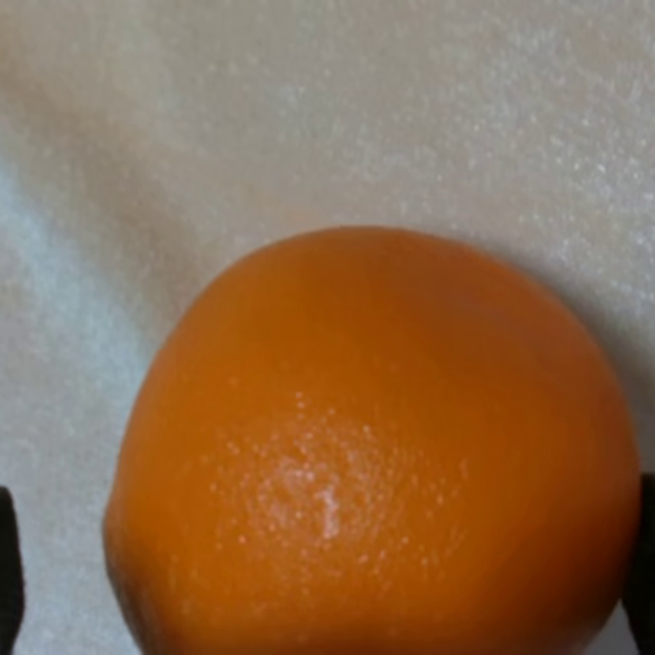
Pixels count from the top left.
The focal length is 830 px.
Input: Is the orange at a distance of less than 60 millimeters from the tips of the gripper fingers? Write 1 for yes and 0 for no.
Output: 1
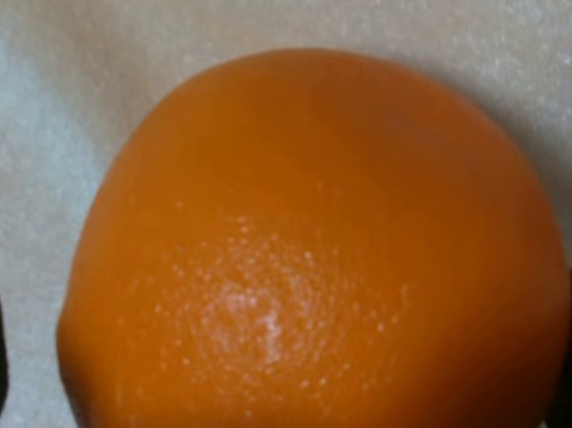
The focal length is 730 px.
Input: Is the orange at a distance of less than 80 millimeters from the tips of the gripper fingers? Write 1 for yes and 0 for no.
Output: 1
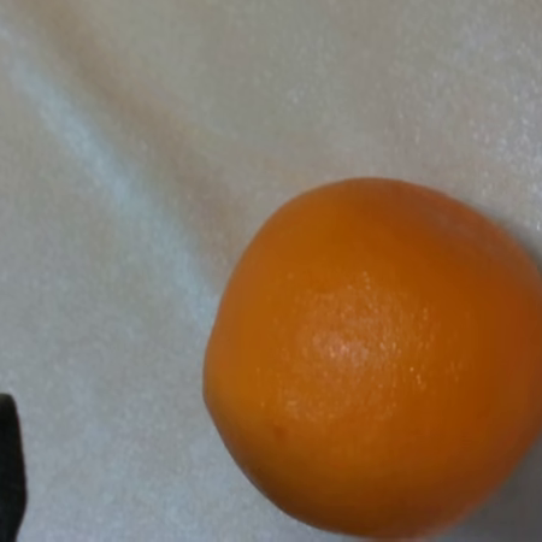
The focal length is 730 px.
Input: Is the orange at a distance of less than 50 millimeters from the tips of the gripper fingers? Write 1 for yes and 0 for no.
Output: 1
